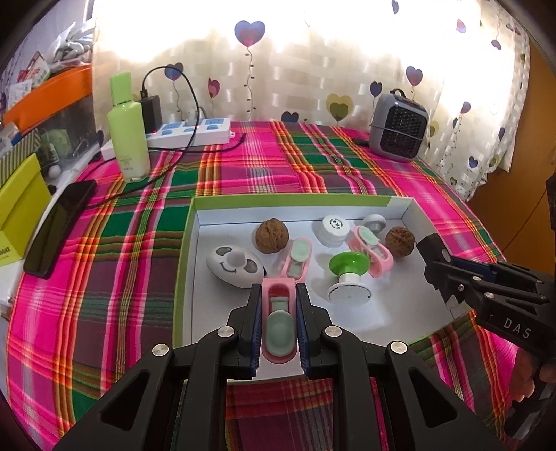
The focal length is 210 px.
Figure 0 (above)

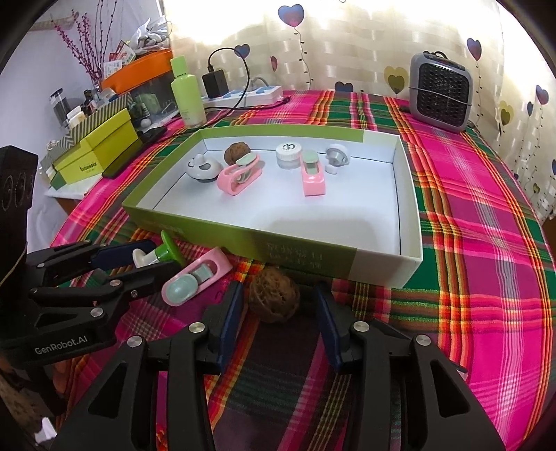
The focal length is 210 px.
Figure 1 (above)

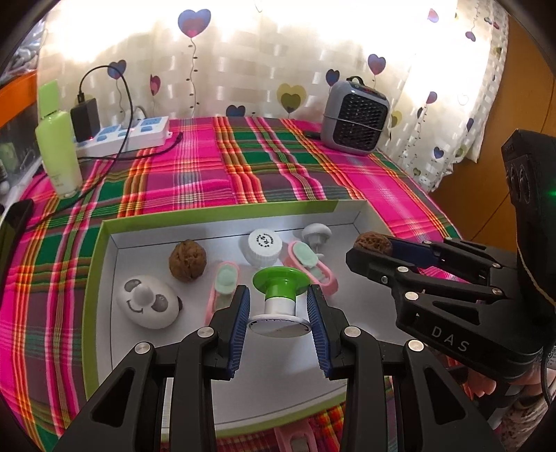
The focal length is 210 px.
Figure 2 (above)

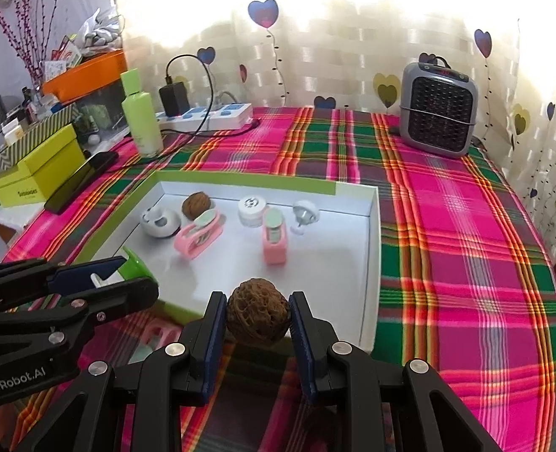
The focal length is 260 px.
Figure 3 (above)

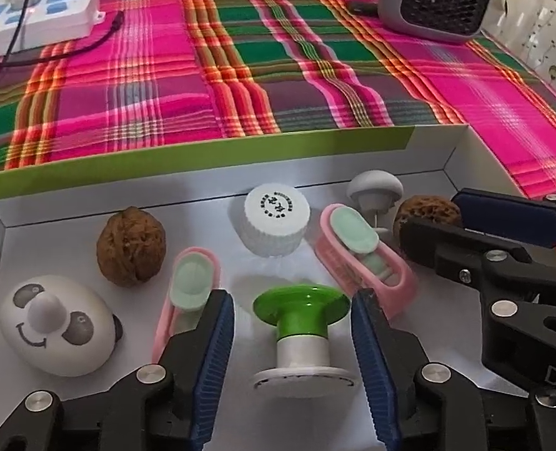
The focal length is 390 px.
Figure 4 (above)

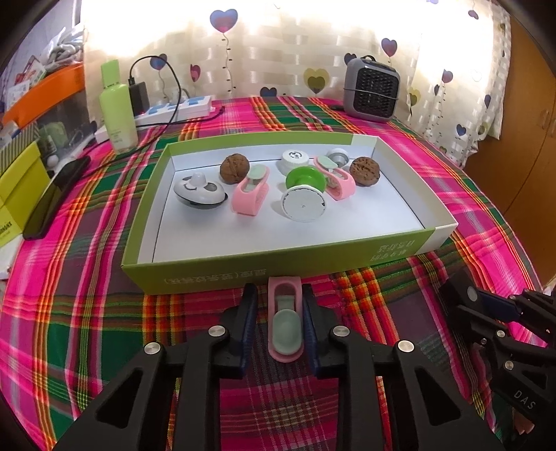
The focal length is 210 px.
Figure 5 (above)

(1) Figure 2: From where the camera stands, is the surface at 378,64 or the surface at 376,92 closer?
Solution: surface at 376,92
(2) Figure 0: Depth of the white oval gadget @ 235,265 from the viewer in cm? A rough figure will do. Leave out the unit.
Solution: 15
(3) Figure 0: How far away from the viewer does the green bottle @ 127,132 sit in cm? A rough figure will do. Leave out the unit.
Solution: 19
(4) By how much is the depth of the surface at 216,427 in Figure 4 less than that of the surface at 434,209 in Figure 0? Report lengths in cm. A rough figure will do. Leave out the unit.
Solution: 15
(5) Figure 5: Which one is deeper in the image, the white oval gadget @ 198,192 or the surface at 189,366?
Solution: white oval gadget @ 198,192
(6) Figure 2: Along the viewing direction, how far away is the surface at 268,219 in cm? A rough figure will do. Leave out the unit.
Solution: 18
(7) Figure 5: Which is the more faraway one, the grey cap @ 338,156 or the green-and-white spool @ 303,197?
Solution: grey cap
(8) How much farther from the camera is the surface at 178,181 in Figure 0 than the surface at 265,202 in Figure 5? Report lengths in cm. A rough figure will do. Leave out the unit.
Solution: 7
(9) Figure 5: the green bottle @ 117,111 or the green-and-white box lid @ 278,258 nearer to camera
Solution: green-and-white box lid
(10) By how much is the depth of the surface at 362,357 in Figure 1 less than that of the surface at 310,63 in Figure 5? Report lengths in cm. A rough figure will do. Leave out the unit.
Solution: 35
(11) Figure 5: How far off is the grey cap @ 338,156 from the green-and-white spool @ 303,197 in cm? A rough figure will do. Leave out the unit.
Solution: 9
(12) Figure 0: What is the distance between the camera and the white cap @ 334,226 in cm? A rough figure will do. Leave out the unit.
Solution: 19
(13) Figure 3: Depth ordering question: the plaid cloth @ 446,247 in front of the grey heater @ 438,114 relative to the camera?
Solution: yes
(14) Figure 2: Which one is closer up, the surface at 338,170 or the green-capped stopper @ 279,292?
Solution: green-capped stopper @ 279,292
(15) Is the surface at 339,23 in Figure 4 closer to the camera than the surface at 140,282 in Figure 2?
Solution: no
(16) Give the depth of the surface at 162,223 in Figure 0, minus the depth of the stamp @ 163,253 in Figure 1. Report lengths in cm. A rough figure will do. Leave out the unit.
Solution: 7
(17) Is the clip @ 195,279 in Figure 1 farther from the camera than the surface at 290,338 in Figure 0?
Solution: yes
